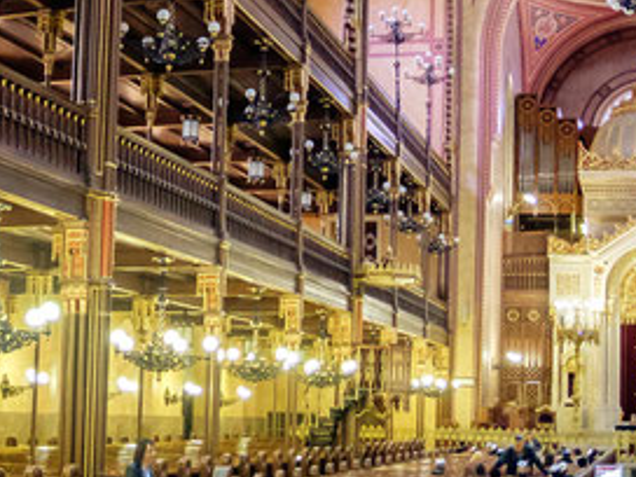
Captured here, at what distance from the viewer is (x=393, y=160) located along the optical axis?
36.0m

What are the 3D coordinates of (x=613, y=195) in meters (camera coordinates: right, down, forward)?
(9.72, -1.40, 50.68)

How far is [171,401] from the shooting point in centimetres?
3971

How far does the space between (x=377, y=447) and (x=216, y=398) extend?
7180 mm

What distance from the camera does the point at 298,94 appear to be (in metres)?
27.7

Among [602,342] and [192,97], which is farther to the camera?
[602,342]

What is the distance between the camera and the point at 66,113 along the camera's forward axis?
1887 centimetres

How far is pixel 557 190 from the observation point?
53.9m

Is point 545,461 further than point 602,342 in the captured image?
No

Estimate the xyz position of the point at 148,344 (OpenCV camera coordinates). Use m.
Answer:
(-2.45, 1.57, 24.12)

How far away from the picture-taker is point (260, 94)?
27.6m

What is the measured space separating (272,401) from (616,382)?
10748mm

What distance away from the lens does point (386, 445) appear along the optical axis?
3184 centimetres

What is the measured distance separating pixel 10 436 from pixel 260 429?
13.2 meters

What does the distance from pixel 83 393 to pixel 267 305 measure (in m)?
14.7

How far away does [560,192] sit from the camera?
53742 millimetres

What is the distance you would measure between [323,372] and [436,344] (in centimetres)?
1222

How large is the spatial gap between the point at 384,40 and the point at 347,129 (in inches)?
401

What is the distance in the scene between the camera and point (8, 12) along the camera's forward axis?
2441 centimetres

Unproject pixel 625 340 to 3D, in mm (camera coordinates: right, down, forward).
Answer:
(9614, 3216, 48323)
